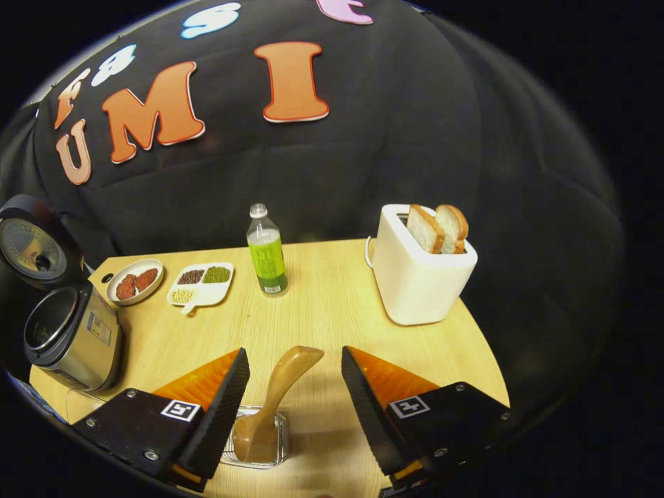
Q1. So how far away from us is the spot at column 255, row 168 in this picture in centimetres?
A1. Depth: 50.3 centimeters.

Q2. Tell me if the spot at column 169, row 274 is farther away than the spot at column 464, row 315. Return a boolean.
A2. True

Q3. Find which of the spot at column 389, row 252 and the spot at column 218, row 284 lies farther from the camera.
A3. It would be the spot at column 218, row 284.

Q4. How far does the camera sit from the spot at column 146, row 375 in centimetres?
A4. Maybe 21.4 centimeters.

